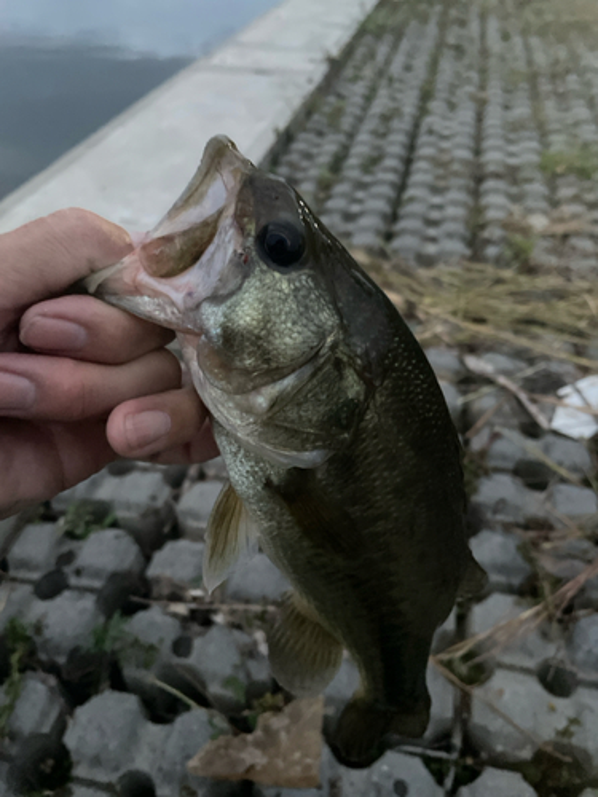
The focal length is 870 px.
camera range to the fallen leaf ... 64 cm
